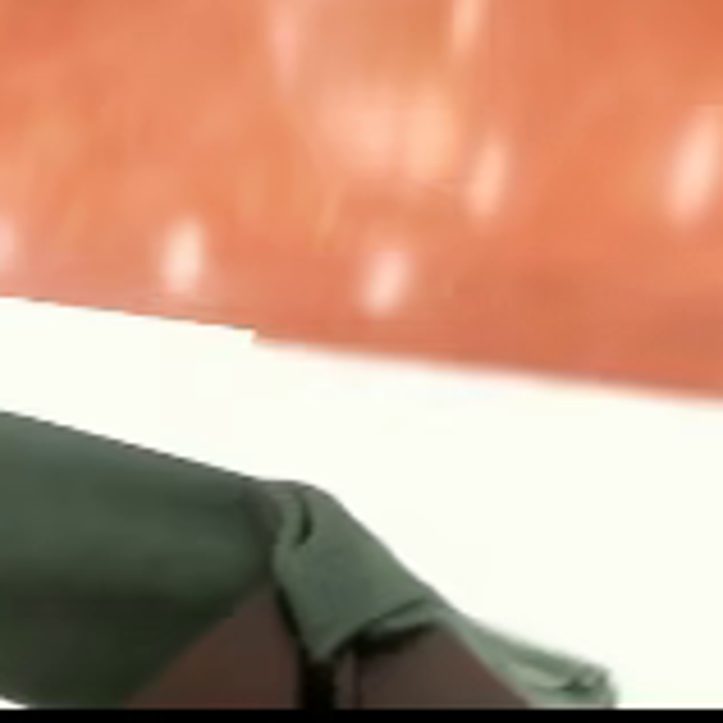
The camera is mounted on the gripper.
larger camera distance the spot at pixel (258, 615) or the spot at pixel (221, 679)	the spot at pixel (258, 615)
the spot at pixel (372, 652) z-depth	5.9 inches
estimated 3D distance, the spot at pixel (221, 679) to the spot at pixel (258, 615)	1.0 inches
